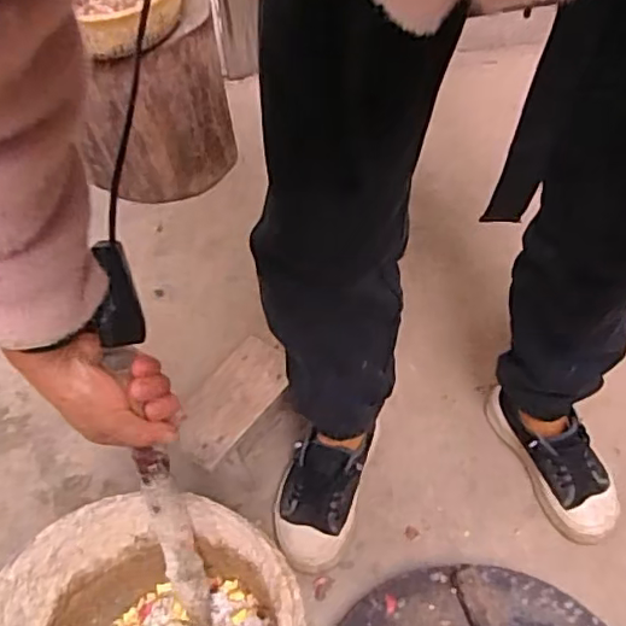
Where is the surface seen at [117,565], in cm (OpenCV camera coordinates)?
(-18.5, 24.5, 64.2)

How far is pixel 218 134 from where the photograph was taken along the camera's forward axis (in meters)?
1.21

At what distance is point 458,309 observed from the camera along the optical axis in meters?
1.05

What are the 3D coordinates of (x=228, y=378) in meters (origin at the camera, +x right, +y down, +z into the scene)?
(-0.104, 0.089, 0.872)

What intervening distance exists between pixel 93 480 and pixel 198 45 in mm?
654

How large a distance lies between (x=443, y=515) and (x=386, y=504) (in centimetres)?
7.3

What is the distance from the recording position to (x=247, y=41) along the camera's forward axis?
4.664 feet

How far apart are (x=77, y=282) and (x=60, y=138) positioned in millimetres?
99

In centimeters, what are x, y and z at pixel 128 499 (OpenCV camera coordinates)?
(-16.2, 17.0, 60.3)

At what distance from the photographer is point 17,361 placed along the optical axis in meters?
0.47

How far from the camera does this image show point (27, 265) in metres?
0.41

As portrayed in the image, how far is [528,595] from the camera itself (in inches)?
28.26

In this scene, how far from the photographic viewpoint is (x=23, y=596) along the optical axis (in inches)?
22.67

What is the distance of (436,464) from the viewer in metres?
0.88

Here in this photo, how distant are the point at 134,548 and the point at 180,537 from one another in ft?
0.26

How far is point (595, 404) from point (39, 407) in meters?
0.78

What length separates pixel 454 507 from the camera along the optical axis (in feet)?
2.75
